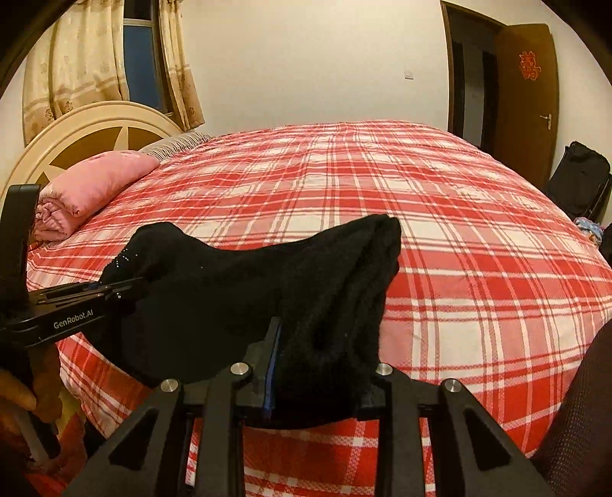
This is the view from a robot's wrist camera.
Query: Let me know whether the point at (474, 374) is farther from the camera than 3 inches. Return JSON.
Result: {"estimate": true}
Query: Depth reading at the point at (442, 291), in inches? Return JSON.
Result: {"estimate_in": 8.2}
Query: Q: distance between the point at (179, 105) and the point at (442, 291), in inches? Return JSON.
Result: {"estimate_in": 84.6}
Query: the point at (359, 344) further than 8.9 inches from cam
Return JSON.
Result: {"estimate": false}
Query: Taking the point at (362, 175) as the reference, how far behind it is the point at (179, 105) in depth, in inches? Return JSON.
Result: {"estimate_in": 37.0}
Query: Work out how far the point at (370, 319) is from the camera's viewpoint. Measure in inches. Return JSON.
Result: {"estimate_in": 4.4}
